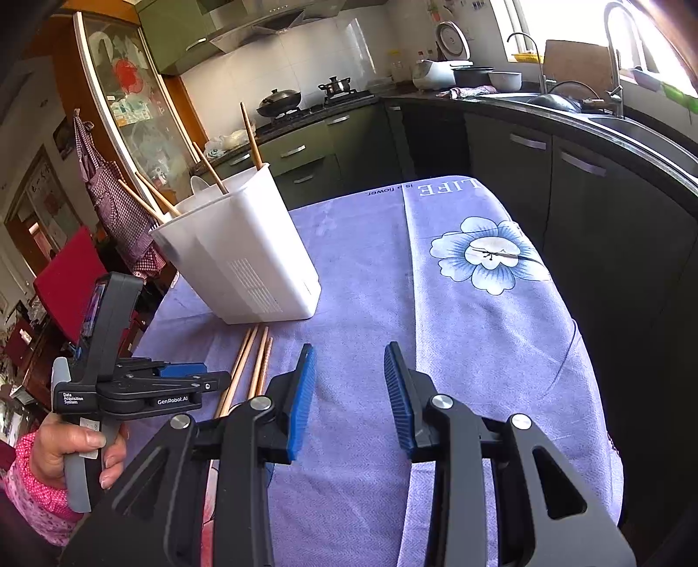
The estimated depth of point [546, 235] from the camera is 576 mm.
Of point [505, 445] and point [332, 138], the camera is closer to point [505, 445].
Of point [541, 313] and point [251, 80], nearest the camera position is point [541, 313].
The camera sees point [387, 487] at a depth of 145 mm.
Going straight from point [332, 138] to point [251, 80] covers 924 mm.
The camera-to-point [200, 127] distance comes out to 1598 mm.
